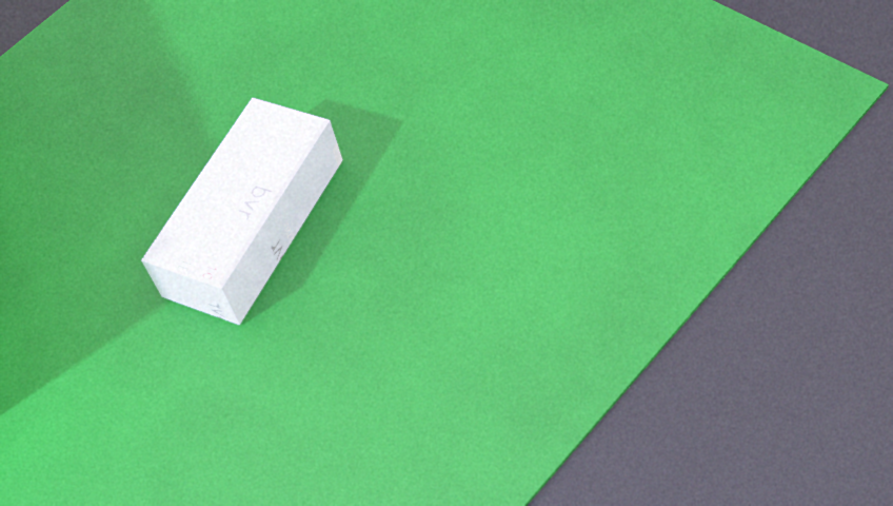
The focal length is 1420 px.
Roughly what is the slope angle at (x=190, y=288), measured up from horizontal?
90 deg.
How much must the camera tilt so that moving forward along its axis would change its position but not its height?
54 deg.
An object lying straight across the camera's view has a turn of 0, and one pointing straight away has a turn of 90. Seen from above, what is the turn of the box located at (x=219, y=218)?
64 deg.
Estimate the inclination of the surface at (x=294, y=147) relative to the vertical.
90 deg.
